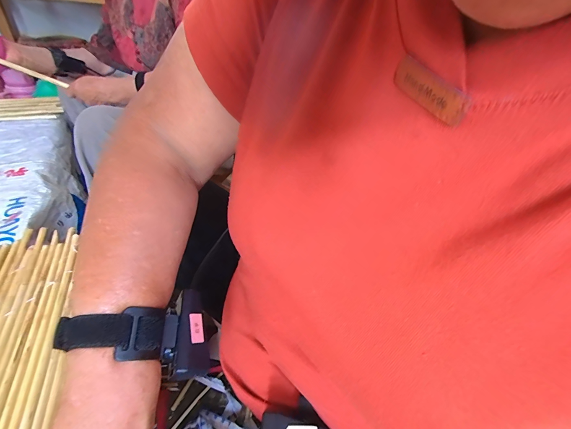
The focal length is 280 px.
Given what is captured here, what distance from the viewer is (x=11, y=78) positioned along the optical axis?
3.216ft

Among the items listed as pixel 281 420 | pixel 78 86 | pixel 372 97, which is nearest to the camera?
pixel 372 97

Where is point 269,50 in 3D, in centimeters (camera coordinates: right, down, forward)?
(-1.0, -10.5, 17.8)

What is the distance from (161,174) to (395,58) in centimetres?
18.4

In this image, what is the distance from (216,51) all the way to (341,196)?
13.7 centimetres

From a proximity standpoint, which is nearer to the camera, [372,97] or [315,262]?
[372,97]

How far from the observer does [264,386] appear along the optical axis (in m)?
0.260

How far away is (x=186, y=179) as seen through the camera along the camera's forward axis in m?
0.252

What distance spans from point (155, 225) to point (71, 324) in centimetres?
8.5

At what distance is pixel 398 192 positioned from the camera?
137 mm

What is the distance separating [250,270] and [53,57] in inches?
32.62

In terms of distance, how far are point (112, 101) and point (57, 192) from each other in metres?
0.237

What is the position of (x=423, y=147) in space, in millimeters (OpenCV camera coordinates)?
(63, -30, 127)

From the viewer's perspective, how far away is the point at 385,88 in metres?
0.140

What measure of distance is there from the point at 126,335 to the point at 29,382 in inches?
7.92

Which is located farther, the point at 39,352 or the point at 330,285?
the point at 39,352

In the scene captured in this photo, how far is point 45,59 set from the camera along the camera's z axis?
692mm

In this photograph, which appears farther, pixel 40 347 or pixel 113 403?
pixel 40 347

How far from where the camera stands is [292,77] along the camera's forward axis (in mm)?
174

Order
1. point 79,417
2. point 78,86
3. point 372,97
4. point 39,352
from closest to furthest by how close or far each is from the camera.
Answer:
point 372,97
point 79,417
point 39,352
point 78,86

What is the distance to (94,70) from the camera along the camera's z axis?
2.487ft

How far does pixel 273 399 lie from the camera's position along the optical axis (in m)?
0.250

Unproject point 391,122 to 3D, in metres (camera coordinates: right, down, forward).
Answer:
(0.053, -0.046, 0.139)
